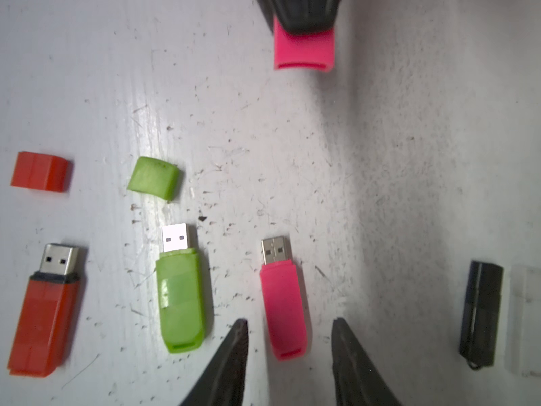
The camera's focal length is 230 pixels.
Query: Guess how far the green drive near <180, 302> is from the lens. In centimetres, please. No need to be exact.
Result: 11 cm
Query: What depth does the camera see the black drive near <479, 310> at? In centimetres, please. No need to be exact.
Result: 12 cm
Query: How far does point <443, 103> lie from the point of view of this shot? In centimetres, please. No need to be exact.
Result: 13 cm
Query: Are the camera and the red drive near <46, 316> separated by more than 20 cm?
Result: No
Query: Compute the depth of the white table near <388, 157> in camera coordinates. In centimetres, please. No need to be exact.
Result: 13 cm
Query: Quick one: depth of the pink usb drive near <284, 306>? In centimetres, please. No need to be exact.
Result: 11 cm
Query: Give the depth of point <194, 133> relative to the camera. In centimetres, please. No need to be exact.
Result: 13 cm
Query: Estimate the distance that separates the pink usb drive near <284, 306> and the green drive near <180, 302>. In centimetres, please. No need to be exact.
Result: 5 cm
